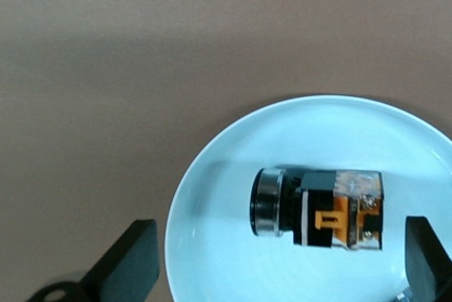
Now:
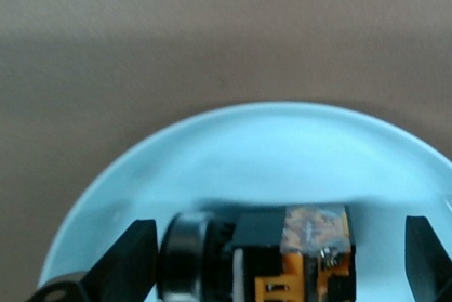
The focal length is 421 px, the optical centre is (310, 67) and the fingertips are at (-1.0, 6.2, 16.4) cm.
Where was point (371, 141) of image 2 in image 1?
[401, 128]
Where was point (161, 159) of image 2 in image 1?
[251, 132]
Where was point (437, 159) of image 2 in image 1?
[449, 145]
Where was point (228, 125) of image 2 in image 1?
[298, 109]
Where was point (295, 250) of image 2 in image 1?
[343, 194]
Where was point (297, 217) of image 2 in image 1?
[344, 176]
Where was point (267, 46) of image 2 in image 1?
[328, 54]
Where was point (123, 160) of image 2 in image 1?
[228, 130]
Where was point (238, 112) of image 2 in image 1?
[305, 101]
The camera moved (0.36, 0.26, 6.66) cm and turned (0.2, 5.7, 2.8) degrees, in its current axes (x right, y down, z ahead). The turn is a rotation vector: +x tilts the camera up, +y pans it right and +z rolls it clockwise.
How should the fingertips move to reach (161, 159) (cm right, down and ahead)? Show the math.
Same point in image 1: (251, 132)
Lens distortion: small
Without the rotation = (251, 132) rotated by (-0.2, -5.7, -2.8) degrees = (211, 139)
Parallax in x = 211 - 161 = 50 px
Pixels from centre = 211 - 310 = -99 px
Depth = (focal length · move right - pixels from centre · move ahead) / parallax = (421 · 0.36 - (-99) · 6.66) / 50 = (151.56 - (-659.34)) / 50 = 810.9 / 50 = 16.2 cm
Right of the camera = (x - centre x) · depth / focal length = (161 - 310) · 16.2 / 421 = -5.7 cm
Down from the camera = (y - centre y) · depth / focal length = (159 - 67) · 16.2 / 421 = 3.5 cm
Offset = (right, down, depth) - fingertips = (-5.7, 3.5, 16.2) - (-1.0, 6.2, 16.4) = (-4.7, -2.7, -0.2) cm
Between the fingers? no
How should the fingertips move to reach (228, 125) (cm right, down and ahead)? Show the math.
Same point in image 1: (298, 109)
Lens distortion: small
Without the rotation = (298, 109) rotated by (-0.2, -5.7, -2.8) degrees = (258, 112)
Parallax in x = 258 - 228 = 30 px
Pixels from centre = 258 - 310 = -52 px
Depth = (focal length · move right - pixels from centre · move ahead) / parallax = (421 · 0.36 - (-52) · 6.66) / 30 = (151.56 - (-346.32)) / 30 = 497.88 / 30 = 16.6 cm
Right of the camera = (x - centre x) · depth / focal length = (228 - 310) · 16.6 / 421 = -3.2 cm
Down from the camera = (y - centre y) · depth / focal length = (125 - 67) · 16.6 / 421 = 2.3 cm
Offset = (right, down, depth) - fingertips = (-3.2, 2.3, 16.6) - (-1.0, 6.2, 16.4) = (-2.2, -3.9, 0.2) cm
Between the fingers? no
